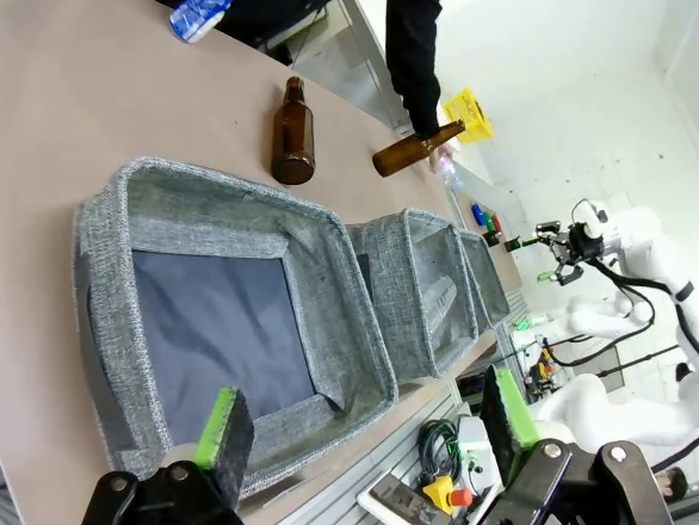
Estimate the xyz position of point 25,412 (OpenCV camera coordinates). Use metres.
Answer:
(-0.199, 0.091, 0.201)

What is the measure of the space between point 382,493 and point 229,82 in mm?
676

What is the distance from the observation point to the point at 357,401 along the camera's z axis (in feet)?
1.48

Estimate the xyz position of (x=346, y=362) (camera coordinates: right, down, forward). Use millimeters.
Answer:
(-3, 109, 467)

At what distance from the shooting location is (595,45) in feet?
8.07

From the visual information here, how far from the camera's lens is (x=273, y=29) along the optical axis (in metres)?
0.63

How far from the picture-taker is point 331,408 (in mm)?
450

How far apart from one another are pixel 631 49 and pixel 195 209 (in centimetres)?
356.8

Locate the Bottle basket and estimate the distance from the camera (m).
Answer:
(107, 291), 0.236 m

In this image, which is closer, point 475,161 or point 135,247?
point 135,247

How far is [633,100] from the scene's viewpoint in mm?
2797

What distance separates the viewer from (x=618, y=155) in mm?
2899

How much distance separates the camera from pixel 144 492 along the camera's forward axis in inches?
3.44

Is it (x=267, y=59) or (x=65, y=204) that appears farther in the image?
(x=267, y=59)

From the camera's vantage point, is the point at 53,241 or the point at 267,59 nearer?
the point at 53,241

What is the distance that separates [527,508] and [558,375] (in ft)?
8.79

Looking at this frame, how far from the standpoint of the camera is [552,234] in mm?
940

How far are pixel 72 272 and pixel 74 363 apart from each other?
0.214 ft
